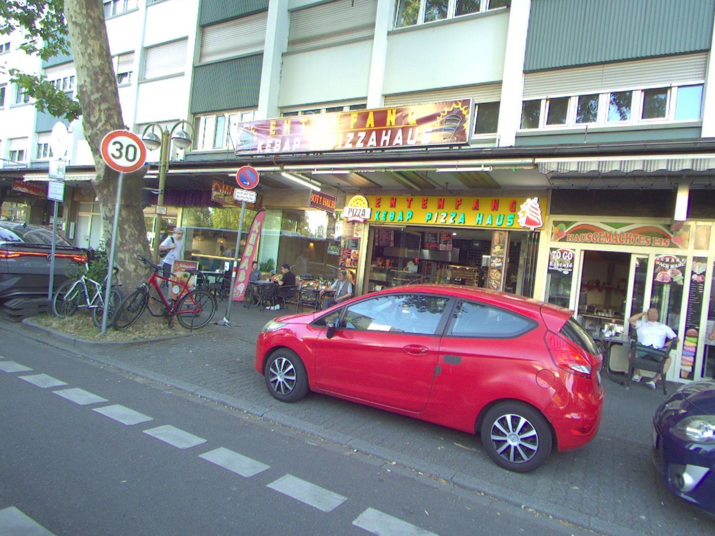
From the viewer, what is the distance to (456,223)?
9.98 meters

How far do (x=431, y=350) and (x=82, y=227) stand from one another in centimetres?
1936

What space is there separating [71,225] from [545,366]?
2072cm

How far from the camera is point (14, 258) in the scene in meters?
8.11

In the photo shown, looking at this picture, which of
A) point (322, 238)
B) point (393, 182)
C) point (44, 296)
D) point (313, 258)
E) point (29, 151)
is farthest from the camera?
point (29, 151)

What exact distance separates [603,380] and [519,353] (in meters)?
1.04

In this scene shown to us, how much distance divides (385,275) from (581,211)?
7239 mm

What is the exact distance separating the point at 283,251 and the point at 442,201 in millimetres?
5509

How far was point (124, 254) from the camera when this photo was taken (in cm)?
731

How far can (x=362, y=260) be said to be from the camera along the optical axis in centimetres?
1131

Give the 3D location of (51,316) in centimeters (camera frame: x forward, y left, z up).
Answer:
(772, 520, -81)

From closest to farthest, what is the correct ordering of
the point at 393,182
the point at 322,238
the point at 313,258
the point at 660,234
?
the point at 660,234 < the point at 393,182 < the point at 322,238 < the point at 313,258

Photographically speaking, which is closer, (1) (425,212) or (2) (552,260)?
(2) (552,260)

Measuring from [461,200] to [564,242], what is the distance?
7.77 feet

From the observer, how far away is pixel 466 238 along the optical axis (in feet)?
51.6

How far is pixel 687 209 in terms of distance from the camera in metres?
6.61

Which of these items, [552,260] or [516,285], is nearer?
[552,260]

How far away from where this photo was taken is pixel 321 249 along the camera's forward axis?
1509 centimetres

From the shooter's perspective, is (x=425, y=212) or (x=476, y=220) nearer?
(x=476, y=220)

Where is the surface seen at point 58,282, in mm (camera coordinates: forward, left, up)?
(8712, 5728, -273)

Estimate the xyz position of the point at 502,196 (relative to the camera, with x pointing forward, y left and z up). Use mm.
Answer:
(9510, -3172, 1490)

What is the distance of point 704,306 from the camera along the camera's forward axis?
7494 mm

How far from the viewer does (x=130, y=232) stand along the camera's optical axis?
23.5 ft
